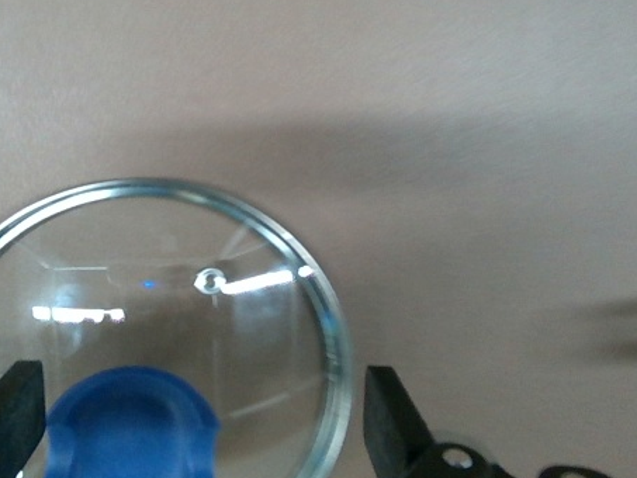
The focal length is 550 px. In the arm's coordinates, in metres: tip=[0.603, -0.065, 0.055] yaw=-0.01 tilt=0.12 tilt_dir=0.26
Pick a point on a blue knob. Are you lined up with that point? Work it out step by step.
Blue knob: at (130, 444)
Spot straight below the gripper: (198, 333)
Gap right in the picture ~ -0.024 m
Gap up in the picture ~ -0.019 m
Picture right, in the arm's axes = (cos(yaw), sin(yaw)) = (cos(-0.01), sin(-0.01)) = (1.000, -0.010)
Picture up, in the arm's axes = (-sin(yaw), cos(yaw)) = (0.010, 1.000)
Move = gap right * picture right + gap up * picture up = -0.024 * (1.000, -0.010) + (-0.019) * (0.010, 1.000) = (-0.024, -0.019) m
New position = tip + move = (0.603, -0.065) + (-0.024, -0.019) = (0.579, -0.084) m
Distance to move = sqrt((-0.024)**2 + (-0.019)**2) = 0.031 m
Lined up (within 0.02 m)? 0.031 >= 0.02, so no
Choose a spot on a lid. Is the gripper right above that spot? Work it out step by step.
Lid: at (138, 324)
Spot straight below the gripper: (198, 333)
Gap right in the picture ~ -0.024 m
Gap up in the picture ~ 0.005 m
Picture right, in the arm's axes = (cos(yaw), sin(yaw)) = (cos(-0.01), sin(-0.01)) = (1.000, -0.010)
Picture up, in the arm's axes = (-sin(yaw), cos(yaw)) = (0.010, 1.000)
Move = gap right * picture right + gap up * picture up = -0.024 * (1.000, -0.010) + 0.005 * (0.010, 1.000) = (-0.024, 0.005) m
New position = tip + move = (0.603, -0.065) + (-0.024, 0.005) = (0.579, -0.060) m
Distance to move = sqrt((-0.024)**2 + 0.005**2) = 0.025 m
Lined up (within 0.02 m)? 0.025 >= 0.02, so no
